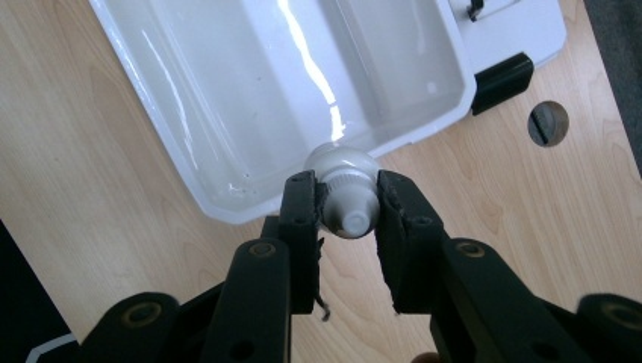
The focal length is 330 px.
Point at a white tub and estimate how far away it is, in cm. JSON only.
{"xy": [250, 83], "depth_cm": 29.7}
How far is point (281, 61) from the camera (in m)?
0.299
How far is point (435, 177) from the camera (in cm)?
33.2
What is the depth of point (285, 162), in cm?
30.7
